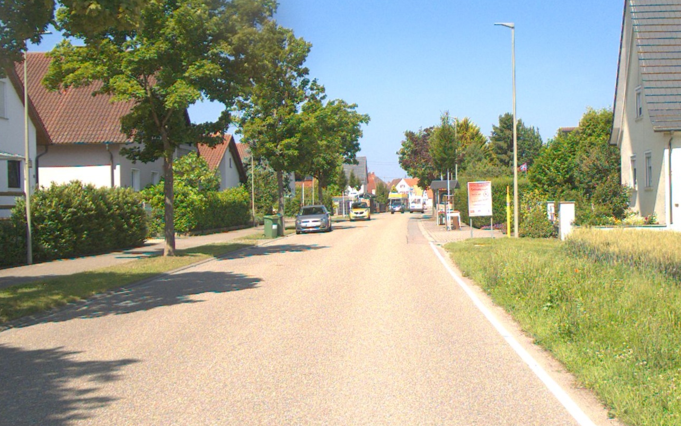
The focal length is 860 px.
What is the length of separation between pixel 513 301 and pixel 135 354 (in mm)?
5990

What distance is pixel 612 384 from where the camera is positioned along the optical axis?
6.82 metres

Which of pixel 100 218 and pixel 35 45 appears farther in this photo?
pixel 100 218

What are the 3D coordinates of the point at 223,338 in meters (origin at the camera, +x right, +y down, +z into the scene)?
(-1.32, 1.35, 9.86)

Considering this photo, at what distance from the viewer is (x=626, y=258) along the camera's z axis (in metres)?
16.6

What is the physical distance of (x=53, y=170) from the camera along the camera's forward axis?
144 ft

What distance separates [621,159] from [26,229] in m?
26.4

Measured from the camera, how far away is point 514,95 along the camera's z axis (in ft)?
110

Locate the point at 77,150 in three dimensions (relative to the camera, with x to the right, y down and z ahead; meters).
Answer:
(-13.13, -2.96, 43.93)

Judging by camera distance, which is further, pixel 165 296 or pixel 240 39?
pixel 240 39

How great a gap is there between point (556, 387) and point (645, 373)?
75cm

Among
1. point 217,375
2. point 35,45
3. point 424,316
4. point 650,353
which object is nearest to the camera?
point 650,353

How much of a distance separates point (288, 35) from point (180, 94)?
28333mm

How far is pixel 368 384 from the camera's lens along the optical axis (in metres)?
7.25

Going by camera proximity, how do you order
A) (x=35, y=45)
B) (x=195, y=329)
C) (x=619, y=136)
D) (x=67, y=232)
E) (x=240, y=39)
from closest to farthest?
(x=195, y=329)
(x=35, y=45)
(x=240, y=39)
(x=67, y=232)
(x=619, y=136)

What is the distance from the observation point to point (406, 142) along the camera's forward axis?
77.4 meters

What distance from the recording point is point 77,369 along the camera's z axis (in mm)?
8492

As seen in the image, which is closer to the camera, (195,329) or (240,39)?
(195,329)

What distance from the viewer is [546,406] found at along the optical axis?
657 centimetres

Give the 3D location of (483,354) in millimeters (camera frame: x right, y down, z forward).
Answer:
(1471, 1381, 8733)

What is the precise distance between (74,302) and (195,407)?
9.20 m

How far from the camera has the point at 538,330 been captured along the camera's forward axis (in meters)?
9.91

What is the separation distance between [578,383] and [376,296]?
712 cm
